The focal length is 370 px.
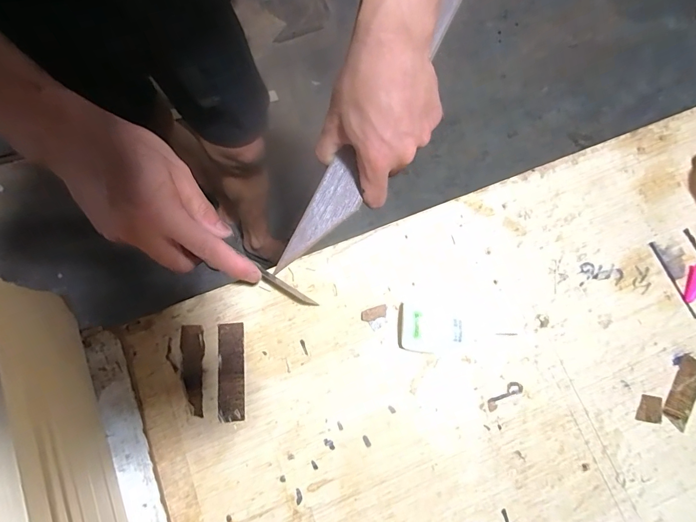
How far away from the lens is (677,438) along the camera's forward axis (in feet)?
0.970

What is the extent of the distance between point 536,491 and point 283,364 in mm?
217

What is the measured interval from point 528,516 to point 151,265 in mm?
1061

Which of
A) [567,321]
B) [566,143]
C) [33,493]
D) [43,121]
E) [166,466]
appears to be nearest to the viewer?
[33,493]

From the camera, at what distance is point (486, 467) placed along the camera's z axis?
0.947 feet

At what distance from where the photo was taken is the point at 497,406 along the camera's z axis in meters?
0.299

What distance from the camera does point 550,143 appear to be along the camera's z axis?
4.133 ft

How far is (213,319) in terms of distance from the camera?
12.11 inches

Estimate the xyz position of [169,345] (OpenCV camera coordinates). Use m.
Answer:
(-0.145, 0.069, 0.303)

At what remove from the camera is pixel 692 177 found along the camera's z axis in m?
0.350

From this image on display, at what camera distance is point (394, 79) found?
26.4 cm

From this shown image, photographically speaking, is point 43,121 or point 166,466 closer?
point 43,121

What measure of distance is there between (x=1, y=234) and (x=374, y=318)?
139.9cm

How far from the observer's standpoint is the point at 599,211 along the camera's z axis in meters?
0.340

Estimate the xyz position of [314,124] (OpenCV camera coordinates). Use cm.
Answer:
(-11.6, -47.4, 129.6)

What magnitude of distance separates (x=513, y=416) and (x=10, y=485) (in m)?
0.324

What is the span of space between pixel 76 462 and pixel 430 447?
0.245 meters

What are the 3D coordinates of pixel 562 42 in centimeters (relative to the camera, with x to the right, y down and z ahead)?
(78.4, -79.7, 136.5)

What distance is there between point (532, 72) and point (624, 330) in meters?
1.337

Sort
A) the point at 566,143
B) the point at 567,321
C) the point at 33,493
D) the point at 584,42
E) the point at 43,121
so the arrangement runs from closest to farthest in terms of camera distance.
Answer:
the point at 33,493
the point at 43,121
the point at 567,321
the point at 566,143
the point at 584,42

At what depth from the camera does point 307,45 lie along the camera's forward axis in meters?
1.324

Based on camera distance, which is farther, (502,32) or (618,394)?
(502,32)

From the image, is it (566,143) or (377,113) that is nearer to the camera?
(377,113)
